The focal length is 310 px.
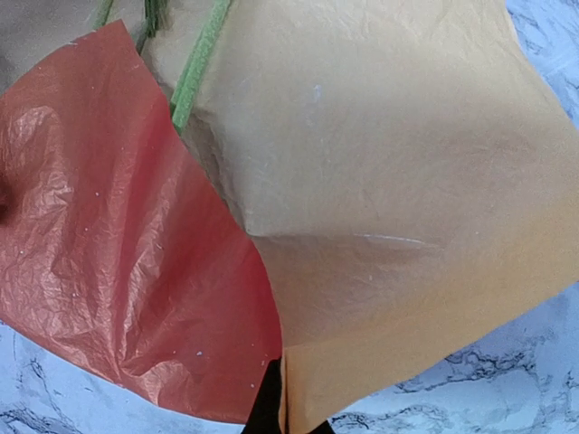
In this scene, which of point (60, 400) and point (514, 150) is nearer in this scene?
point (60, 400)

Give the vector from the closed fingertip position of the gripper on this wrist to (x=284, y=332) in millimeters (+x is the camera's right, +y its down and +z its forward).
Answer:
(0, 6, 52)

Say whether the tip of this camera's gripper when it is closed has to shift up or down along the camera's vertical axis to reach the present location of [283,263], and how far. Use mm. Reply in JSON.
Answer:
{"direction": "up", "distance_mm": 27}

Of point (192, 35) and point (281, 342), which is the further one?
point (192, 35)

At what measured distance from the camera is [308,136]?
0.530ft

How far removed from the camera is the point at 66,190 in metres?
0.13

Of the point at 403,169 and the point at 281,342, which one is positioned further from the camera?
the point at 403,169

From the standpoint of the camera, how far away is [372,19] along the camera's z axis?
17.5cm

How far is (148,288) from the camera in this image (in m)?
0.13

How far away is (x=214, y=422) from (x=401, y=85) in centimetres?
22.2

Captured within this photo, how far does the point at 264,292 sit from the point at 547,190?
21.7 cm

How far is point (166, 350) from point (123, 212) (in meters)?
0.07

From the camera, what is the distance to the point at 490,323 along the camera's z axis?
0.16 m

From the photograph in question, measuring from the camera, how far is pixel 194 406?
0.13 m

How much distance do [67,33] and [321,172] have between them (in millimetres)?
201

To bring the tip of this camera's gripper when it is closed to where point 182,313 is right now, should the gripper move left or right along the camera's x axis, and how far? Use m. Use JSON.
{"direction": "left", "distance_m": 0.048}

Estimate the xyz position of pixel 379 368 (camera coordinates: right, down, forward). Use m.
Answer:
(0.053, 0.084, 0.150)

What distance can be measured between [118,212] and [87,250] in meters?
0.03

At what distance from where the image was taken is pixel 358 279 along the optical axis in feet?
0.51

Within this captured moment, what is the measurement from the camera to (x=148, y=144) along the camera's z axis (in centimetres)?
14.0

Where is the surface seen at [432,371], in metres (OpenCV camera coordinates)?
(0.089, 0.092, 0.153)

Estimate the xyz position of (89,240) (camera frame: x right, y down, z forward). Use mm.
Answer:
(-96, 13, 135)

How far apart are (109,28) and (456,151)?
0.22 metres

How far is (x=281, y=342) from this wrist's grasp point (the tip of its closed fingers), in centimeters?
4.9

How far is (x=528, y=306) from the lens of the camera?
0.16 m
